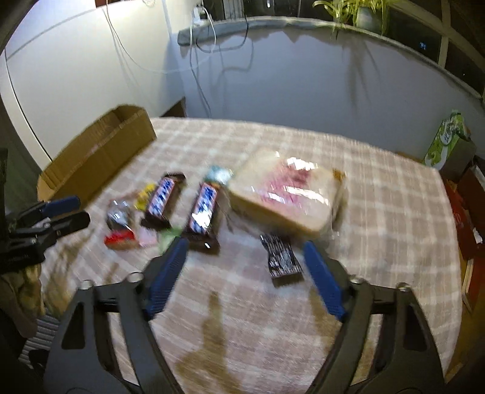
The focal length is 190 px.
Let me know the depth of the dark bar. A rough figure will do. Write numbers in words.
one hundred fifty-six millimetres
Edge to edge, how wide is the dark bar? A rough figure will do. Write numbers in words.
twenty-five millimetres
